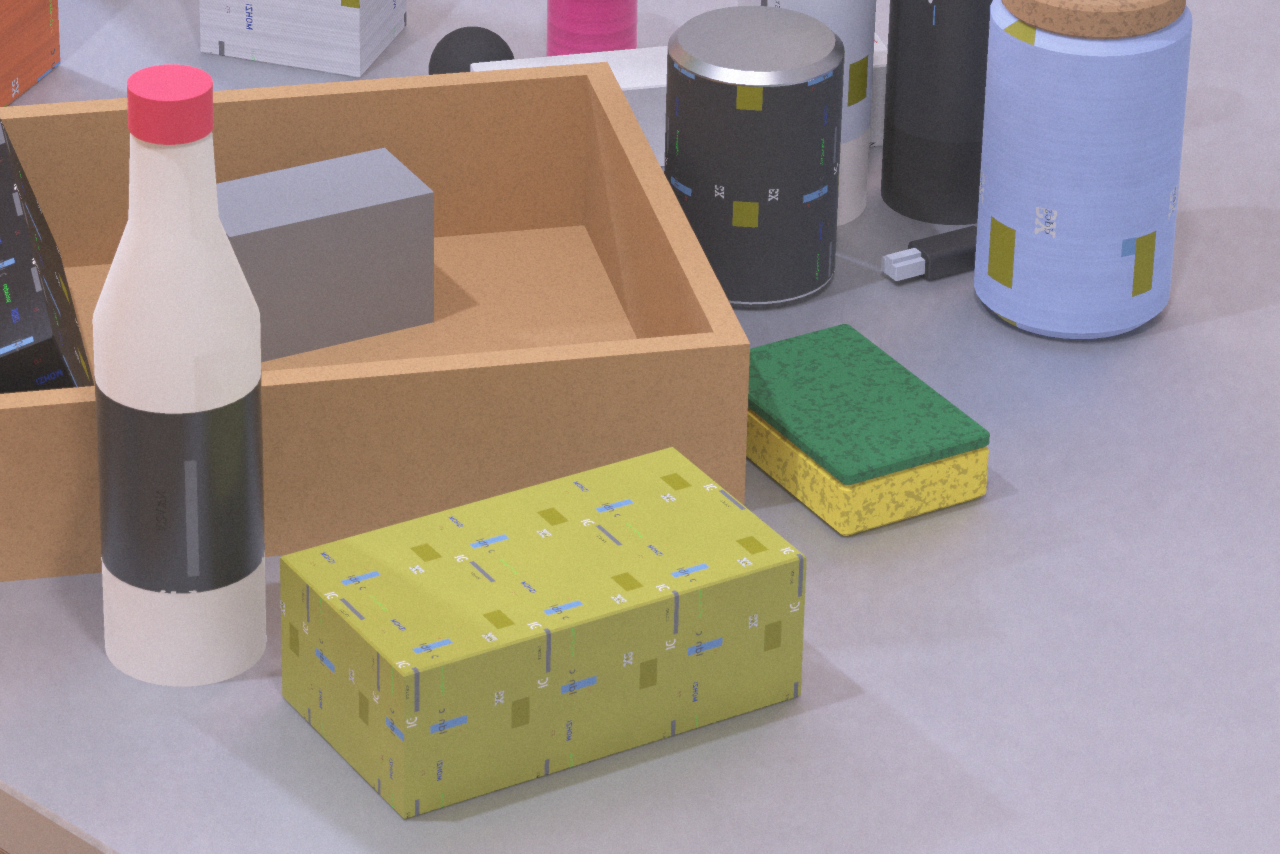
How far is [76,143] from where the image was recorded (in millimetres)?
2068

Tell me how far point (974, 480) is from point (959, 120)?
24.5cm

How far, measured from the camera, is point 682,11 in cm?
234.5

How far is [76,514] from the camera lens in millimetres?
1868

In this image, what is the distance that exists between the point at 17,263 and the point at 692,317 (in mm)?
265

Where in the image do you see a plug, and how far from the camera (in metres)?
(934, 256), 2.102 metres

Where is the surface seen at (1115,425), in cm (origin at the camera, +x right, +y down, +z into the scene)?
(19.3, -0.1, 200.0)

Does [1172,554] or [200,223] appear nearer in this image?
[200,223]

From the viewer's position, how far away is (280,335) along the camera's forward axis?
202.4 cm

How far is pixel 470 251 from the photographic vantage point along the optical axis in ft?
6.94

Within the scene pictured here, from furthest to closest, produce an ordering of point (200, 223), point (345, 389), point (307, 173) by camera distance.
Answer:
point (307, 173)
point (345, 389)
point (200, 223)

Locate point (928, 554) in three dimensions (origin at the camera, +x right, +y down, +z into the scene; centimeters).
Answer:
(11.2, 4.9, 190.7)

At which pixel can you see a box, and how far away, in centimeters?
(540, 629), 173.7 centimeters

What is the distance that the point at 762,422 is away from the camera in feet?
6.40

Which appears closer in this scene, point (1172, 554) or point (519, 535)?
point (519, 535)

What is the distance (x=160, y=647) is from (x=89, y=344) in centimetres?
26.3

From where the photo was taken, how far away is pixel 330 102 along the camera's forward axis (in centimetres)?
208.5

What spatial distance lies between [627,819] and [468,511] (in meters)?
0.14

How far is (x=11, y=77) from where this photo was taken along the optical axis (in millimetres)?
2236
